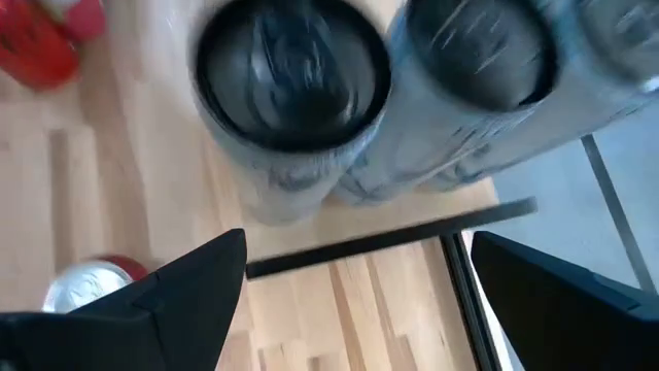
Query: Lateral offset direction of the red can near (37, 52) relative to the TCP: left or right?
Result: Left
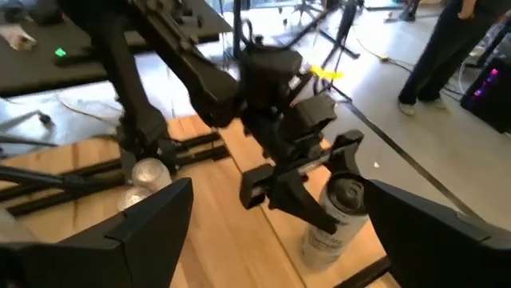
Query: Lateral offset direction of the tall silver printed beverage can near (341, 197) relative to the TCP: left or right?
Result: Right
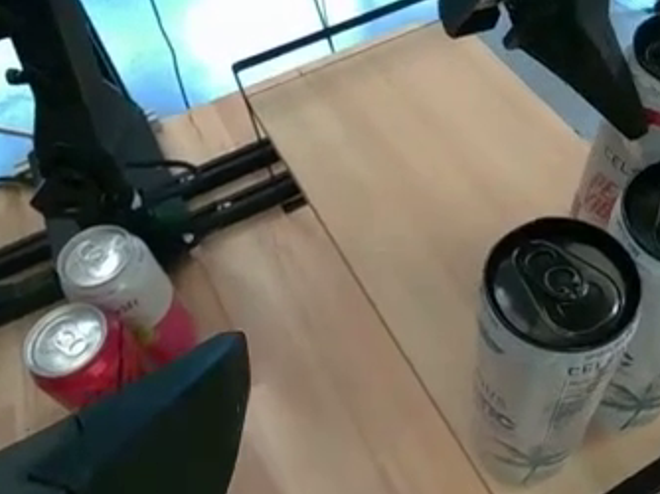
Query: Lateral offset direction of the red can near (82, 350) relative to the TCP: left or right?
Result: Left
